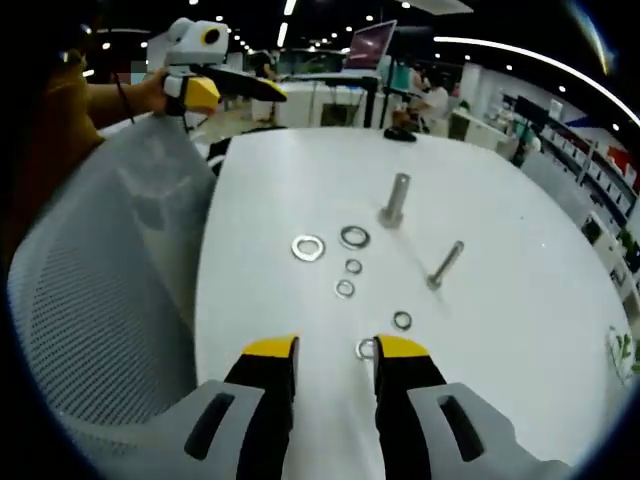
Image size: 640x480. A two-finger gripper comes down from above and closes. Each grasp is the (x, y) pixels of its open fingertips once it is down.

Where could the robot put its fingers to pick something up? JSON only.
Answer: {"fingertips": [[438, 259], [454, 272]]}

